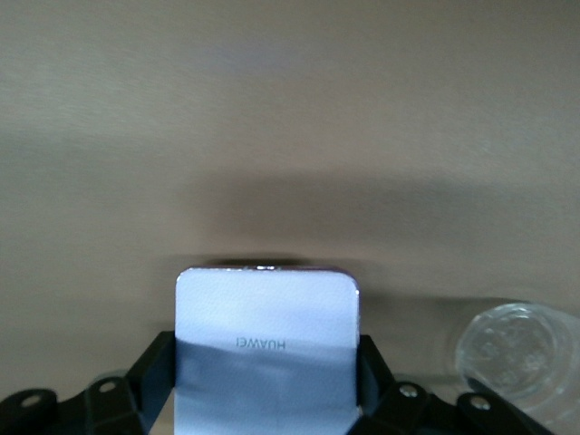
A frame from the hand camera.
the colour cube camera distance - Colour cube not found
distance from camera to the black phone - Black phone not found
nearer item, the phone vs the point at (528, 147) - The phone
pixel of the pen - Pen not found
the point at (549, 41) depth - 15.7 centimetres
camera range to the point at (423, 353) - 18.1 centimetres
